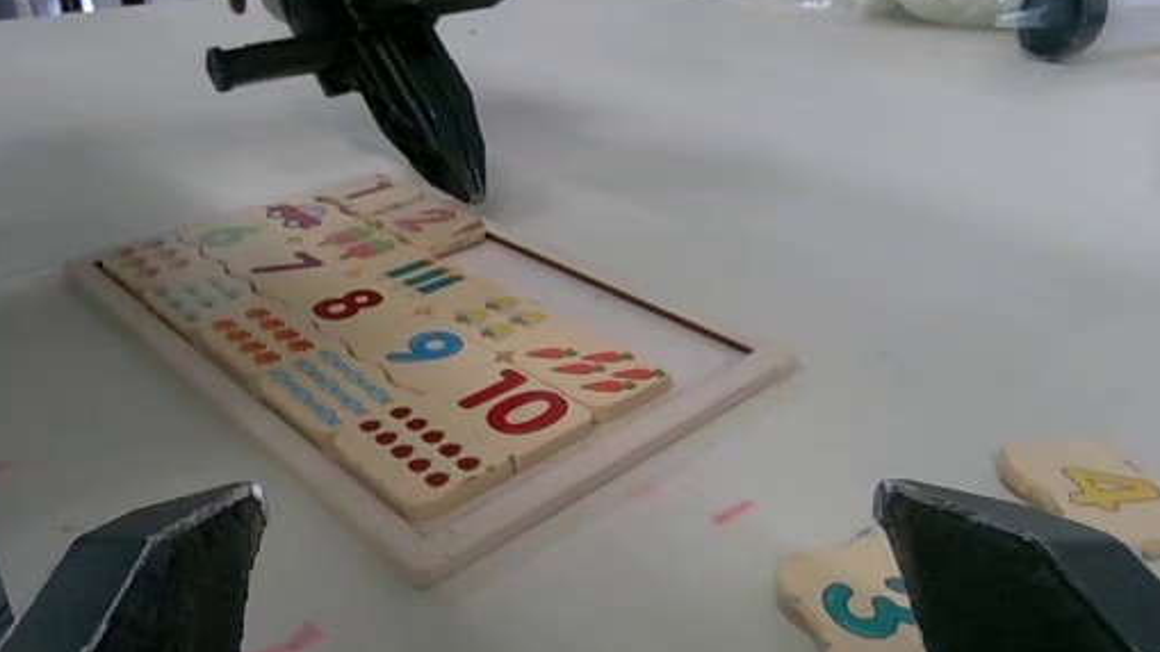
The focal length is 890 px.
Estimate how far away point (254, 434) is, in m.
0.22
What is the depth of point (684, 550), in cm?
18.3
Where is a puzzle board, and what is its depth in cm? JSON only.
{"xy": [452, 393], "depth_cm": 22.6}
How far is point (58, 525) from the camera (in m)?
0.19
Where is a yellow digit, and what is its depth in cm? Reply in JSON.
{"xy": [1106, 493], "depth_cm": 19.0}
